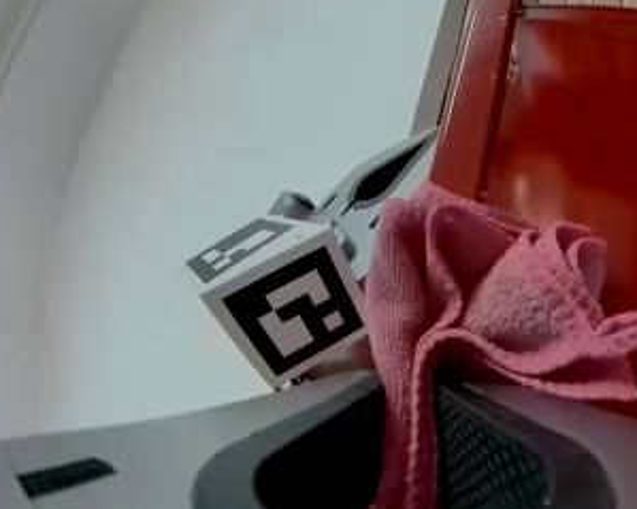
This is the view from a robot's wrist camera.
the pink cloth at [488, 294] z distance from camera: 96 millimetres
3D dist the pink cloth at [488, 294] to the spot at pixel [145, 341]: 894 millimetres
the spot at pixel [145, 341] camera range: 811 millimetres
